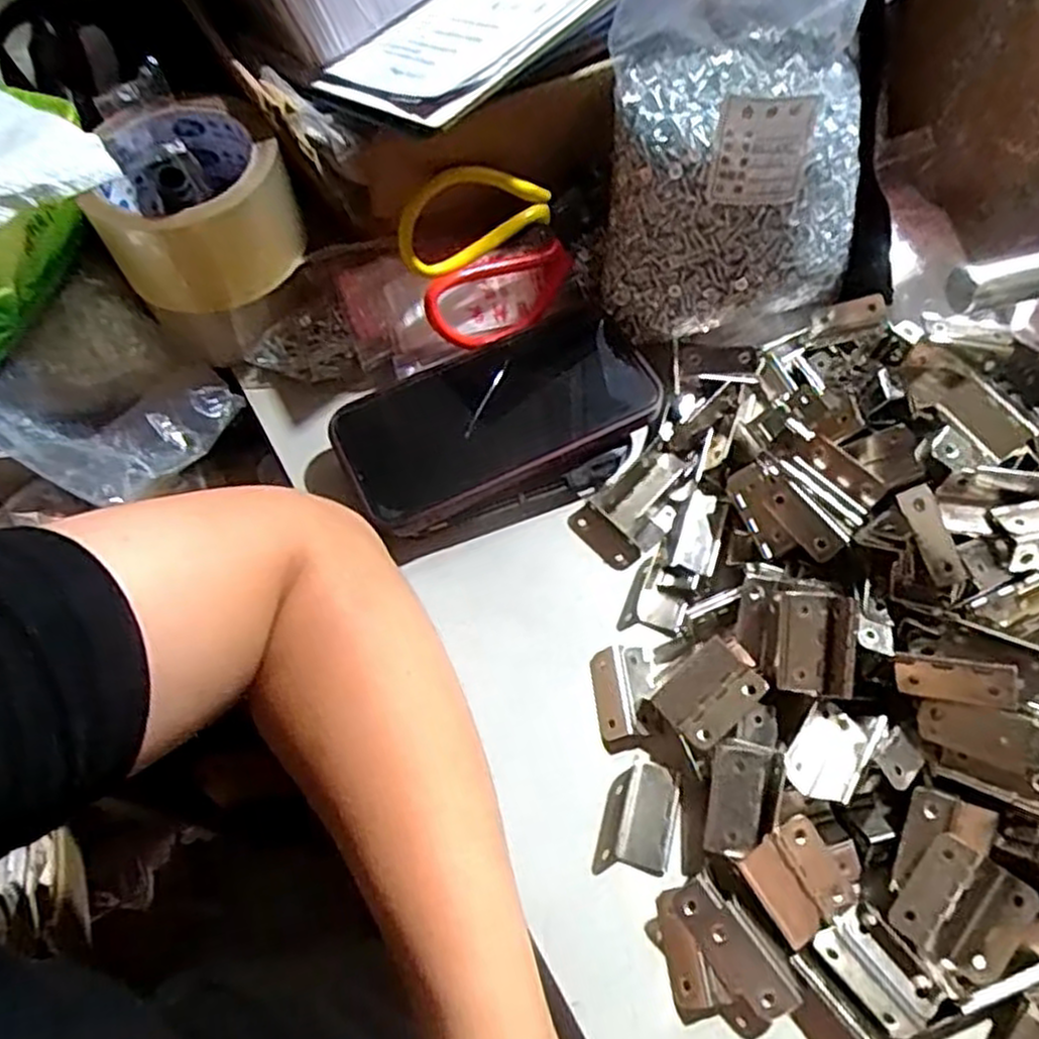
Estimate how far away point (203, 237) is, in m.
0.360
